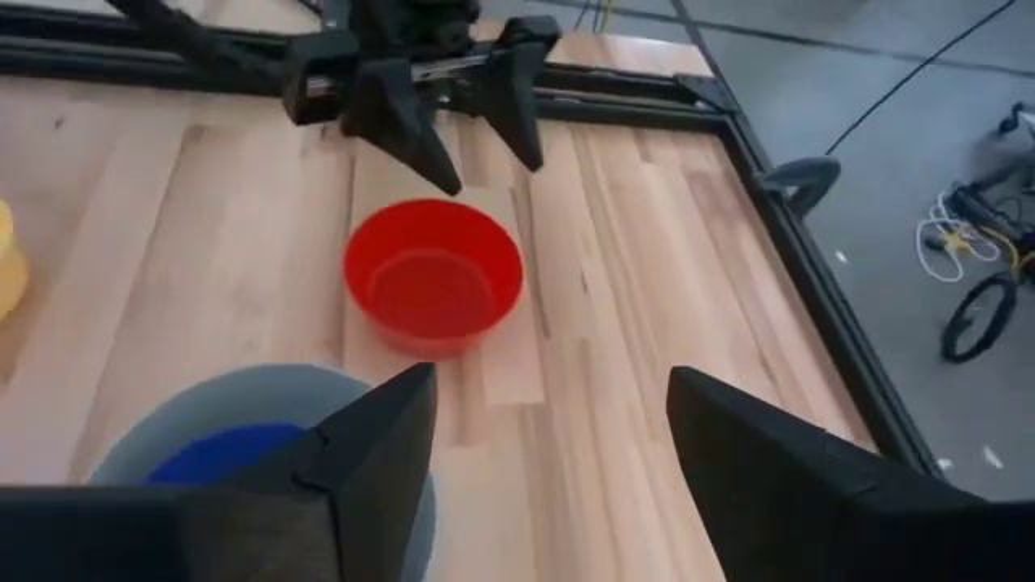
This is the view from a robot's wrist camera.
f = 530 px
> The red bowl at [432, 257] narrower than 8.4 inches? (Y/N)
Y
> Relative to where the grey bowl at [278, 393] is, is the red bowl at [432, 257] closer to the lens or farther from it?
farther
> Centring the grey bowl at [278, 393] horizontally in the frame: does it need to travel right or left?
right
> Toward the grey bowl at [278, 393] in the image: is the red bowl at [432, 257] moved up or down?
down
